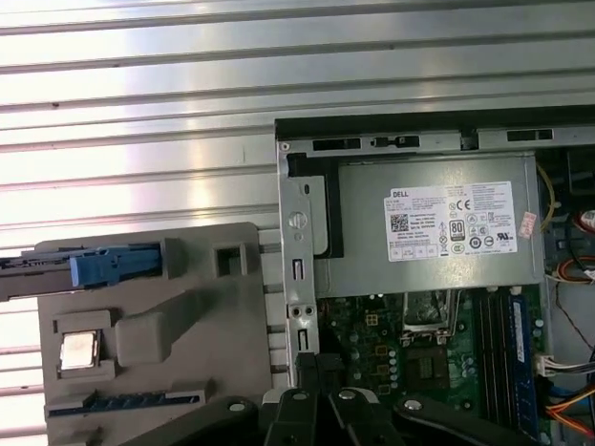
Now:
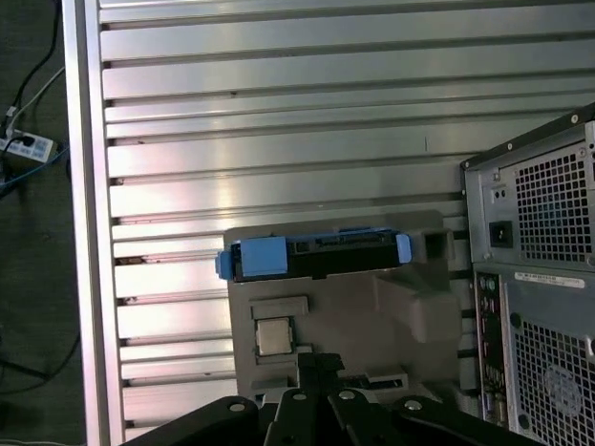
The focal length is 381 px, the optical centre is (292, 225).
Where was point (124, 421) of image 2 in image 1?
out of view
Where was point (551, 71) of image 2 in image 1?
[380, 79]
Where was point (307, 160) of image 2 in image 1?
[123, 172]
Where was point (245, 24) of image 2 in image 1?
[66, 33]
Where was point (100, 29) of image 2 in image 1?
out of view
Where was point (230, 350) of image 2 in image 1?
[41, 363]
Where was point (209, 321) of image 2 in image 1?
[23, 333]
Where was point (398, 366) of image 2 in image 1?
[206, 381]
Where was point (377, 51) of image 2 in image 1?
[199, 59]
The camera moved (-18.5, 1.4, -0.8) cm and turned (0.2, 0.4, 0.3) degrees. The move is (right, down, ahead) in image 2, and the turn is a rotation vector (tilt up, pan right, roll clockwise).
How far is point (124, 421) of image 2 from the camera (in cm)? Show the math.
In image 1: out of view, so can't triangulate
Estimated depth ~ 36.9 cm
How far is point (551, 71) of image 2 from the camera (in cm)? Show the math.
In image 1: (380, 79)
Lens distortion: small
Without the rotation = (380, 79) rotated by (-0.2, -0.4, -0.3) degrees = (376, 80)
Parallax in x = 376 - 551 = -175 px
Pixels from centre = 376 - 292 = 84 px
Depth = (focal length * move right - pixels from centre * move ahead) / parallax = (381 * (-18.5) - 84 * (-0.8)) / (-175) = (-7048.5 - (-67.2)) / (-175) = -6981.3 / (-175) = 39.9 cm
